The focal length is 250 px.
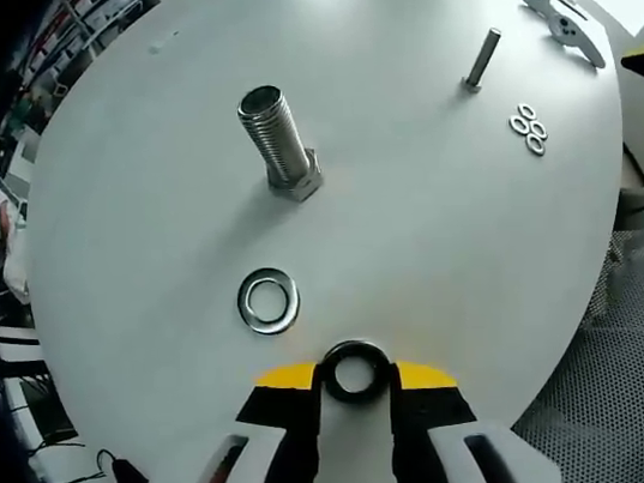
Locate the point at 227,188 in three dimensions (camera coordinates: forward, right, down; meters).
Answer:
(0.154, -0.062, -0.034)

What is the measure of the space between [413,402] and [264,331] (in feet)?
0.288

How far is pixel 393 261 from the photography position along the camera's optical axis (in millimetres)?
130

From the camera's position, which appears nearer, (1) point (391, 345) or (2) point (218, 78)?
(1) point (391, 345)

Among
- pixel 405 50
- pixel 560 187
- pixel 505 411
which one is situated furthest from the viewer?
pixel 405 50

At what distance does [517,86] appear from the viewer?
0.148 metres

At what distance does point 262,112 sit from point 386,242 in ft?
0.295

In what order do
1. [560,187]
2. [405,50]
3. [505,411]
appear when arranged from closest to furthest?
[505,411] → [560,187] → [405,50]

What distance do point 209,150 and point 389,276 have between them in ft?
0.493

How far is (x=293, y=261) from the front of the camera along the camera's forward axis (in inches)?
5.40

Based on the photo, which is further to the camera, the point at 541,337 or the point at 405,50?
the point at 405,50

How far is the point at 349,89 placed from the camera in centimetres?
16.1

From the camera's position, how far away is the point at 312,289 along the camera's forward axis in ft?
0.434

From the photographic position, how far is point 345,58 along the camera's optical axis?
0.562ft

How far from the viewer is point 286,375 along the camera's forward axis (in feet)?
0.290

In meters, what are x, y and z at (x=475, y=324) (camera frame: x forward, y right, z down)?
(0.115, 0.083, 0.045)

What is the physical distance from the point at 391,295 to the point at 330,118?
119 mm

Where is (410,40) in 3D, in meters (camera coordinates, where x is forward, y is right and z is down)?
(0.172, 0.076, -0.192)

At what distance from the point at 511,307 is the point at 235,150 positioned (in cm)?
20.3

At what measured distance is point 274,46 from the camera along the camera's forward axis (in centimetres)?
18.9

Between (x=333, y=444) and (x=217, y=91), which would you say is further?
(x=217, y=91)

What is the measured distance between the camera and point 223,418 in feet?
0.398
